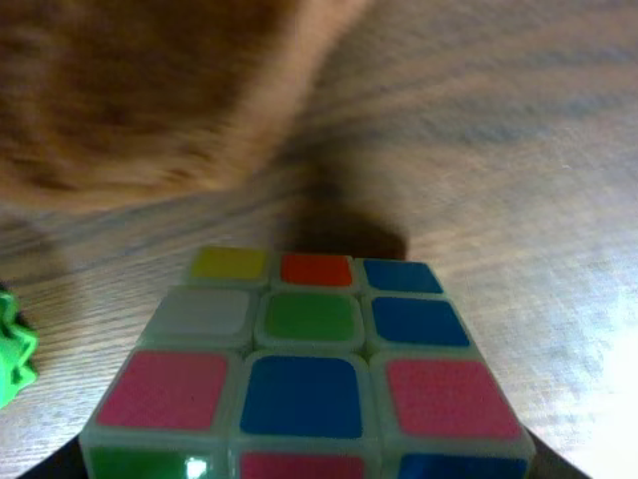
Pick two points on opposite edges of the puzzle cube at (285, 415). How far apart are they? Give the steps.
Real span ~ 2.0 cm
Edge pixels: (234, 415), (374, 415)
Apparent span = 374 - 234 = 140 px
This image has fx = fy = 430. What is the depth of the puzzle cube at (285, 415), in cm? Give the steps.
Depth = focal length * real span / apparent span = 430 * 2.0 / 140 = 6.1 cm
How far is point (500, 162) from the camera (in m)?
0.104
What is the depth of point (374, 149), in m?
0.112
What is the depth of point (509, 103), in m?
0.101
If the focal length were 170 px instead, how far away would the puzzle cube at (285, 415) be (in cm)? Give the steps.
Depth = focal length * real span / apparent span = 170 * 2.0 / 140 = 2.4 cm
